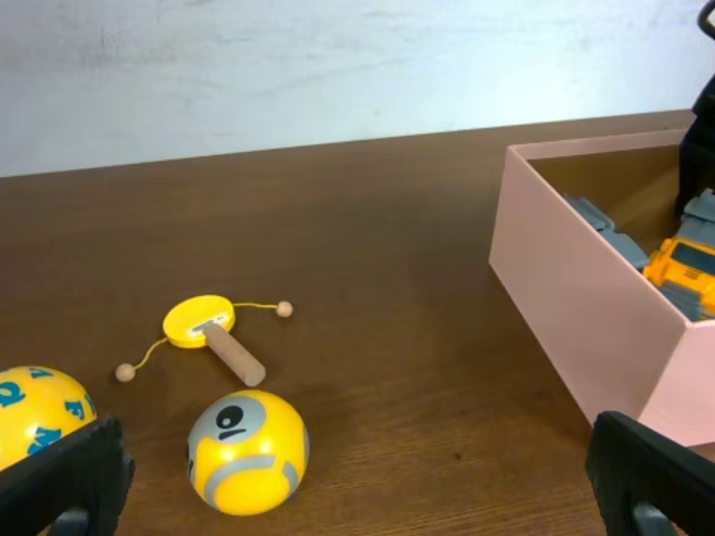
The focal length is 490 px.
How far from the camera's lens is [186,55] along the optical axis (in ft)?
1.730

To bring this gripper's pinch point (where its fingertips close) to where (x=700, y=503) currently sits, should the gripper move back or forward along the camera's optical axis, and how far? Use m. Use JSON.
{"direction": "back", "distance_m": 0.031}

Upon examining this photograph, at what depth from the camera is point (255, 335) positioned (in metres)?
0.343

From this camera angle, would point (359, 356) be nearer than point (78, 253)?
Yes

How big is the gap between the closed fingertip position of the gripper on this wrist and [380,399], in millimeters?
206

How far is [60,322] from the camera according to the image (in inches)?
14.24

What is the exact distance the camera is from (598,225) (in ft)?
1.049

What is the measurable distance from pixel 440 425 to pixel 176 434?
0.503 feet

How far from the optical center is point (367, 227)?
1.486ft

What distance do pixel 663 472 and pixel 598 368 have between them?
20.8cm

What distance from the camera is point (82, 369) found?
1.059 ft

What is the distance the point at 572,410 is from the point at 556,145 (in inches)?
7.12

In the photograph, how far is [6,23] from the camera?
481mm

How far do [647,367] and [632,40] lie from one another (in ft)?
1.842

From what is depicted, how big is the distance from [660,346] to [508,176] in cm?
16.9

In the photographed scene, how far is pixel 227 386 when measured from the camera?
1.011 ft

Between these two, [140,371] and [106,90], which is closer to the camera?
[140,371]

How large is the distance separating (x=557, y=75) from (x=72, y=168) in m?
0.612

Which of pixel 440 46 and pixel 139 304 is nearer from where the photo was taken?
pixel 139 304

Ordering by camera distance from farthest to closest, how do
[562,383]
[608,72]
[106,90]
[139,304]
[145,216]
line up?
1. [608,72]
2. [106,90]
3. [145,216]
4. [139,304]
5. [562,383]

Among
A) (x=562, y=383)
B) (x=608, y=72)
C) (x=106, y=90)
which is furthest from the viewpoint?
(x=608, y=72)

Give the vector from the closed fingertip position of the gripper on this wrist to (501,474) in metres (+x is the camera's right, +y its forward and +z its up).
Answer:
(0.076, 0.159, -0.075)

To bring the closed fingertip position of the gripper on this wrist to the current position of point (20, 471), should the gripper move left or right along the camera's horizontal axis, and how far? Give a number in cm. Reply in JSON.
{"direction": "left", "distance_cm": 5.0}

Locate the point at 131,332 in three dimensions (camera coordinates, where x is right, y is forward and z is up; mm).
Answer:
(-163, 350, -47)

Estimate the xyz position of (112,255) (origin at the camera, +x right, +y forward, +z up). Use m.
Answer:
(-0.217, 0.430, 0.011)

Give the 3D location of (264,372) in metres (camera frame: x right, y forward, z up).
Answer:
(-0.058, 0.303, -0.066)

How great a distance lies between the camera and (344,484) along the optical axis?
25.2cm
